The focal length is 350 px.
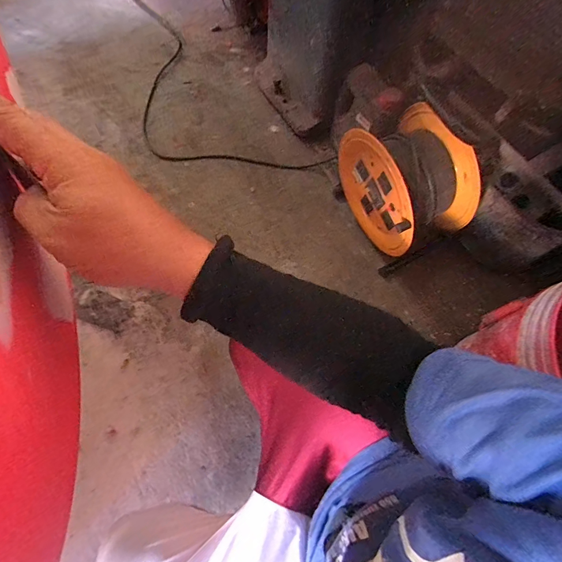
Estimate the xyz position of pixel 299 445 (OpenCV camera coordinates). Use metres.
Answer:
(0.025, 0.223, 0.481)

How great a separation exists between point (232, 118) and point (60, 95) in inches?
21.95

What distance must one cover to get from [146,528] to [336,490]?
280mm

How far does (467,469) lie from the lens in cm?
21.4

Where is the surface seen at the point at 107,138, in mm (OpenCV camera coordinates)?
(-528, -433, 1080)

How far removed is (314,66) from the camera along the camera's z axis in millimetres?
916

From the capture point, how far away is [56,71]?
117.3 cm

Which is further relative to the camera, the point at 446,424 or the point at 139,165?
the point at 139,165

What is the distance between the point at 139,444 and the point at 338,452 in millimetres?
487

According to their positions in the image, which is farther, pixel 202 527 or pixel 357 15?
pixel 357 15

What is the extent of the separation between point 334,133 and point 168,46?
27.57 inches

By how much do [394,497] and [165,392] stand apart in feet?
1.92

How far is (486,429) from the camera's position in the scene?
209 millimetres

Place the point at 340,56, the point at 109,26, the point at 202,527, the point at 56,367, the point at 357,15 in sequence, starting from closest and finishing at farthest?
the point at 56,367 < the point at 202,527 < the point at 357,15 < the point at 340,56 < the point at 109,26

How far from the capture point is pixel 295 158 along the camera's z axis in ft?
3.64

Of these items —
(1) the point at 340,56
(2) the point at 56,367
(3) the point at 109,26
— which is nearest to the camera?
(2) the point at 56,367

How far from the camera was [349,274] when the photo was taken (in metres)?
0.92

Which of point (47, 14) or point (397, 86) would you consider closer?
point (397, 86)

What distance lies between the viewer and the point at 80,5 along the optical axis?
1.33m

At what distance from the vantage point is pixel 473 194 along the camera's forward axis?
71.9 centimetres

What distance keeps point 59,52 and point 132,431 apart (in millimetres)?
1279

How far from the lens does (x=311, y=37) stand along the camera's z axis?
2.887 feet

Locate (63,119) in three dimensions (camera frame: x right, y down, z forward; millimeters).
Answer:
(-663, -491, 1079)
